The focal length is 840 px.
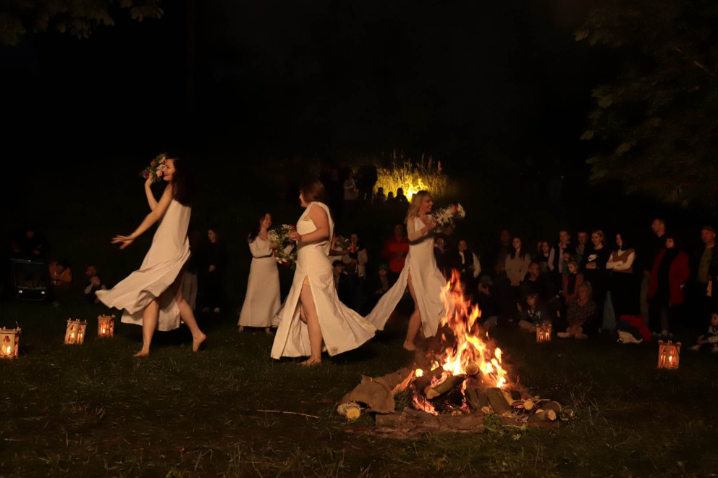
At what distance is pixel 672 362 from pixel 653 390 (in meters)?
1.57

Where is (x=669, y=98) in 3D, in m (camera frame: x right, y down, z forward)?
(4.85, -2.20, 13.17)

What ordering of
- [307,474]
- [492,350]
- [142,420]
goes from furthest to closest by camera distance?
[492,350] > [142,420] > [307,474]

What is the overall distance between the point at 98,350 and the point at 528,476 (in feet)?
20.9

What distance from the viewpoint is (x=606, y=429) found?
22.5 feet

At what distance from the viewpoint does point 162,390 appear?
27.2 feet

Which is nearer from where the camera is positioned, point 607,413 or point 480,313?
point 607,413

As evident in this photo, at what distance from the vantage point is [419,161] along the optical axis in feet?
94.1

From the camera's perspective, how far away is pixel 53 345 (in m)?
10.9

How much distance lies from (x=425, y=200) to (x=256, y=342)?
3111 millimetres

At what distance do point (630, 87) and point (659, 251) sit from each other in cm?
279

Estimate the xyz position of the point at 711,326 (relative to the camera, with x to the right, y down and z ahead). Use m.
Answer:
(5.21, 1.29, 12.46)

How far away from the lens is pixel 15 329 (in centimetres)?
974

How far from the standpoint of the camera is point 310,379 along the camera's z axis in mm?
9060

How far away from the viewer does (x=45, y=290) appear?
54.7ft

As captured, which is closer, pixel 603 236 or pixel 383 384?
pixel 383 384

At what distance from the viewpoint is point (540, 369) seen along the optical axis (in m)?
10.2

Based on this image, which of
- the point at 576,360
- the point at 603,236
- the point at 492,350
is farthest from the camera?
the point at 603,236

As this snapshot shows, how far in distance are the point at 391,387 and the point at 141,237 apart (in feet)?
48.0

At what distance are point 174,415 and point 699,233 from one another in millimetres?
17485

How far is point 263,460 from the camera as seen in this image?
234 inches

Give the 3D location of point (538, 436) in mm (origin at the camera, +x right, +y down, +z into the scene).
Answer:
(1429, 1573, 6728)

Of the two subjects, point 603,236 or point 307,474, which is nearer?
point 307,474
